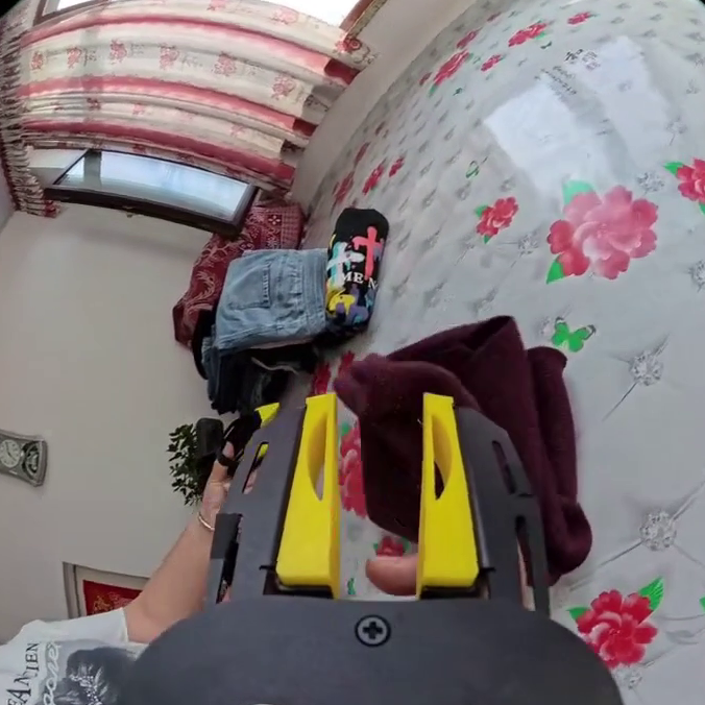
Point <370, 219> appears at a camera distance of 85.0 cm.
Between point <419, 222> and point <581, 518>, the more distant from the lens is point <419, 222>.
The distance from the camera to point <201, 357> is 128.9 cm.
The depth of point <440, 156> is 75.5 cm.
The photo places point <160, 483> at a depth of 167.8 cm.
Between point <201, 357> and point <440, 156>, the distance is 124.3 cm.
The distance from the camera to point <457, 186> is 64.1 cm.
